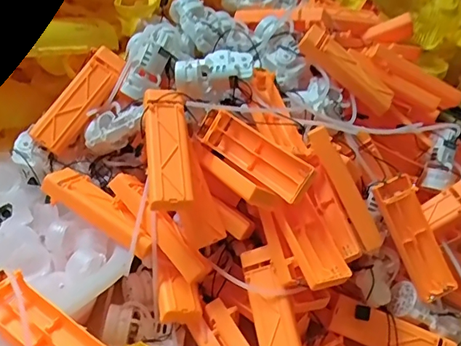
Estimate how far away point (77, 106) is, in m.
0.441
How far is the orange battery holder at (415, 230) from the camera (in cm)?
43.1
